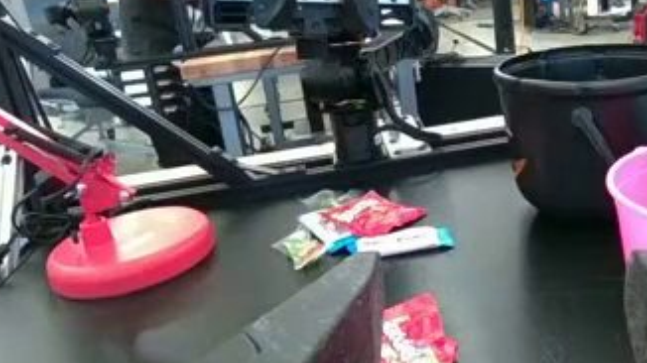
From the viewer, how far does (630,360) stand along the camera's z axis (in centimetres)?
36.7

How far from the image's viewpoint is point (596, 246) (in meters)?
0.50

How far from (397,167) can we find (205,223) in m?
0.23

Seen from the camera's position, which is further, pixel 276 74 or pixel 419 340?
pixel 276 74

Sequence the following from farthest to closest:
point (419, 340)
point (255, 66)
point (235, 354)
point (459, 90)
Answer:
point (459, 90), point (255, 66), point (419, 340), point (235, 354)

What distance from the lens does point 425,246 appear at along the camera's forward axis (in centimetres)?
56.2

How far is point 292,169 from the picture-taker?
0.79 m

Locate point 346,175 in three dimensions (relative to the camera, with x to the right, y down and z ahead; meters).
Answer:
(0.029, -0.007, 0.761)

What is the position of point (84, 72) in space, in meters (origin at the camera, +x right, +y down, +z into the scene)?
(-0.250, -0.117, 0.747)

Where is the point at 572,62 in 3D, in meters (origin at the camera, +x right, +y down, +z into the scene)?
(0.249, -0.120, 0.616)

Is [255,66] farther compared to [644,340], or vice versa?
[255,66]

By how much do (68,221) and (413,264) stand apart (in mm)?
370

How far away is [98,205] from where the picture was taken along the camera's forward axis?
633 mm

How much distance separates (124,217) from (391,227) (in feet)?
0.91

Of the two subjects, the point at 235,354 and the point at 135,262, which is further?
the point at 135,262

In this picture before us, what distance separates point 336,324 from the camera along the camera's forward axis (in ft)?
0.26

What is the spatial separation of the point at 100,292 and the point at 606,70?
51.1 centimetres

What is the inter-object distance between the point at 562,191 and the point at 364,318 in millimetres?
470

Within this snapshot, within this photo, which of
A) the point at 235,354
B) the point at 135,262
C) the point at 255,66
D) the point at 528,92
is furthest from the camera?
the point at 255,66

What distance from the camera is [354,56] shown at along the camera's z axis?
0.71 m

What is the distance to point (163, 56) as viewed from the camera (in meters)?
2.18

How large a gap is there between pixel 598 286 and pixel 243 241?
34.9cm

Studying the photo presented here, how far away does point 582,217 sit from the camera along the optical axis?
52.6cm
